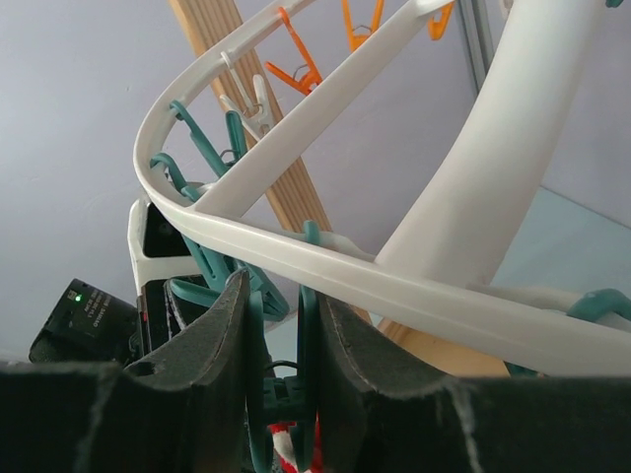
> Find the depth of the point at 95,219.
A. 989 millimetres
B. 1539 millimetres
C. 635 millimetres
C
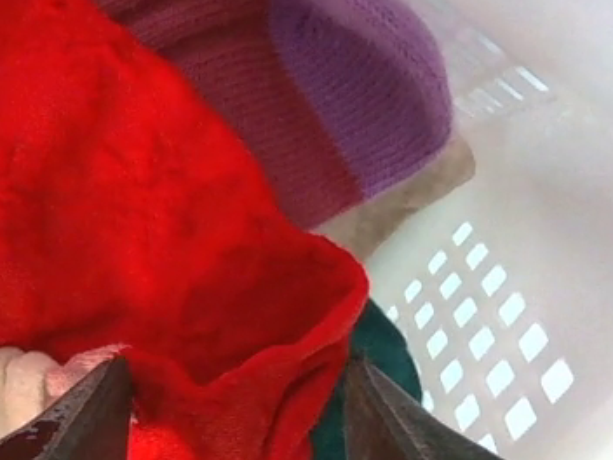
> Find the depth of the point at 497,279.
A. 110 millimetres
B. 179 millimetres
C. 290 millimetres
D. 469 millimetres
B
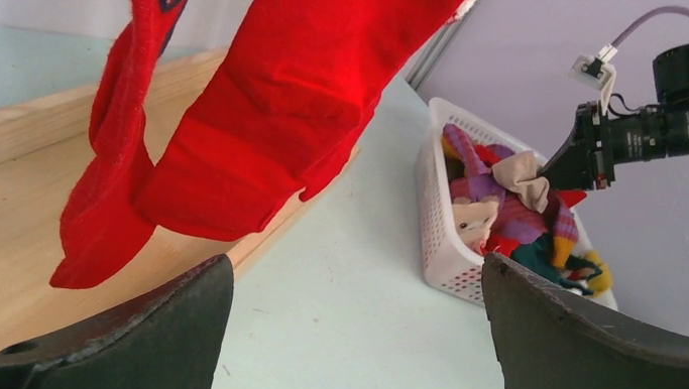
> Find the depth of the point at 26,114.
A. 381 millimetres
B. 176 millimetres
A
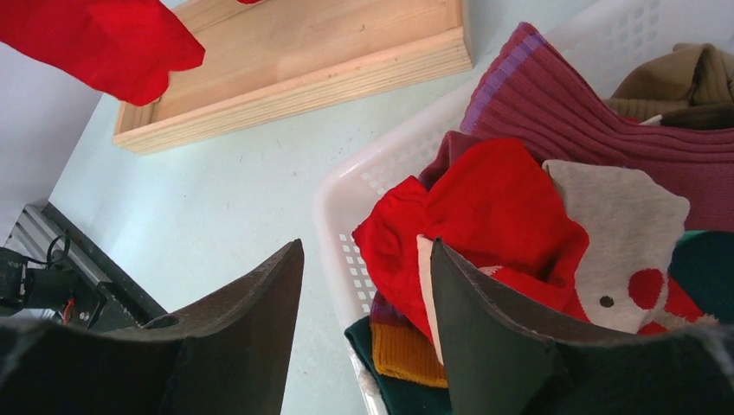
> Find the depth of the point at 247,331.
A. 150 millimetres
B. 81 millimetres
B
